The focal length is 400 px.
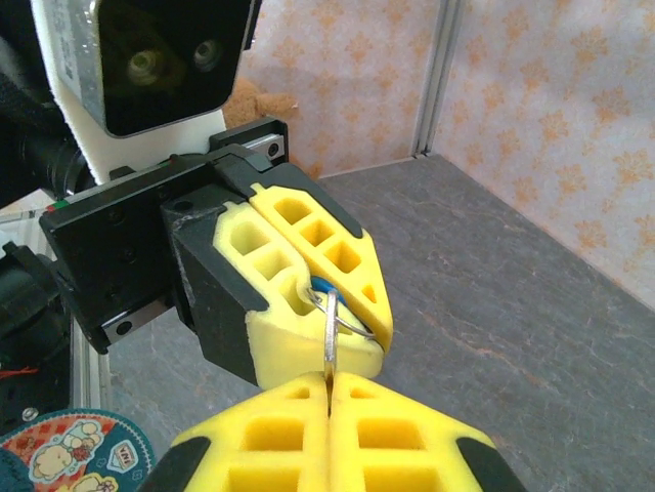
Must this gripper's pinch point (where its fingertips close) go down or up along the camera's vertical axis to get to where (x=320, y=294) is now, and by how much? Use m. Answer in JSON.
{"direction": "up", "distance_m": 0.020}

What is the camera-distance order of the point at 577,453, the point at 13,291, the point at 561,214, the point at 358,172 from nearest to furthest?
1. the point at 13,291
2. the point at 577,453
3. the point at 561,214
4. the point at 358,172

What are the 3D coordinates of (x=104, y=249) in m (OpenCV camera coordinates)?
(-0.071, 0.002, 0.124)

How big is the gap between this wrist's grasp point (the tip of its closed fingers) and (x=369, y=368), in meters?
0.028

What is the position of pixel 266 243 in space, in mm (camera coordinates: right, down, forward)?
(-20, 0, 126)

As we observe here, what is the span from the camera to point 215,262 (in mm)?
114

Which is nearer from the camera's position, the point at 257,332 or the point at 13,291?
the point at 257,332

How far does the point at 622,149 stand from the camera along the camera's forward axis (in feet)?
1.884

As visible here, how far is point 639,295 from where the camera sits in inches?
23.35

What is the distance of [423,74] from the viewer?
2.810 ft

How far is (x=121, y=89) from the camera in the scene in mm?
101

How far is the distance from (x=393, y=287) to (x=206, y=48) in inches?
19.81

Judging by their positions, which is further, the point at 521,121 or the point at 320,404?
the point at 521,121

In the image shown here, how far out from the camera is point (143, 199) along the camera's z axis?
0.126m

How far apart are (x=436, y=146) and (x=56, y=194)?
2.828 ft

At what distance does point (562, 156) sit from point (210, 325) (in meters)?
0.701

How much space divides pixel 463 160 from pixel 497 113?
0.132 meters

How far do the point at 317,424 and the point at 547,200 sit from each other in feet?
2.459

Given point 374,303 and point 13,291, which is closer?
point 374,303

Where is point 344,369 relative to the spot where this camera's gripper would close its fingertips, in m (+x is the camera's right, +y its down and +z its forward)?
(0.003, 0.002, 0.024)

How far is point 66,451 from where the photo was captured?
1.274 ft

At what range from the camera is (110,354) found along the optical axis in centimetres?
47.7

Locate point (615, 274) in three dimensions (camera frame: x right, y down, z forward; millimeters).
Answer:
(444, 49, 619)

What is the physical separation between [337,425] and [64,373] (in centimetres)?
50.1

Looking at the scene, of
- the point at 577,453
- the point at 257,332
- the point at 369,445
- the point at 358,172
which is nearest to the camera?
the point at 369,445

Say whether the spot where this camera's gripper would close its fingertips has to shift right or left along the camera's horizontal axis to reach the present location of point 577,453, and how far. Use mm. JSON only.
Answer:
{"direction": "right", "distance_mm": 257}

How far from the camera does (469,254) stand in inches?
25.45
